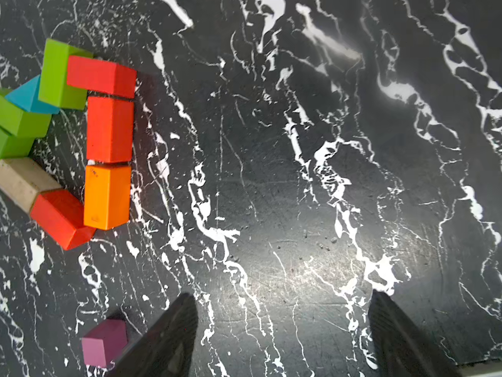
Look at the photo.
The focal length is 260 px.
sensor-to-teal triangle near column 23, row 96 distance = 27.5cm
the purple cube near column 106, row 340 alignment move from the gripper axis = left: 19.4cm / down: 20.1cm
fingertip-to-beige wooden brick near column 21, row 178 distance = 35.0cm
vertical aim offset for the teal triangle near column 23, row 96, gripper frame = up: 2.0cm
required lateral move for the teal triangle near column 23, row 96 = left
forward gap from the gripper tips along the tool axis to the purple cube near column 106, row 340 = 10.3cm
